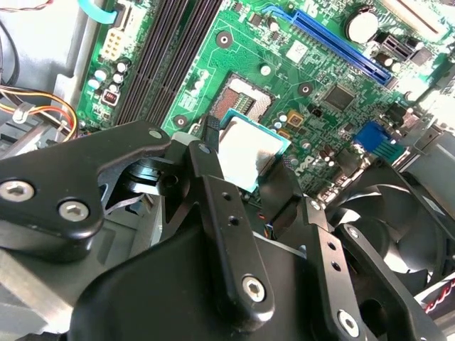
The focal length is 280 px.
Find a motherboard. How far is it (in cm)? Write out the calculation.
Location: (334, 74)
Opposite edges: (81, 98), (425, 98)
Size in the image = 425 − 81 = 344 px
True size ≈ 28.3 cm
Depth = focal length × true size ÷ size in the image = 280 × 28.3 ÷ 344 = 23.0 cm
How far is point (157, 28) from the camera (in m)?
0.194
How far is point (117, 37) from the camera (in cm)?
19.2
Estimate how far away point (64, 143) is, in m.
0.079
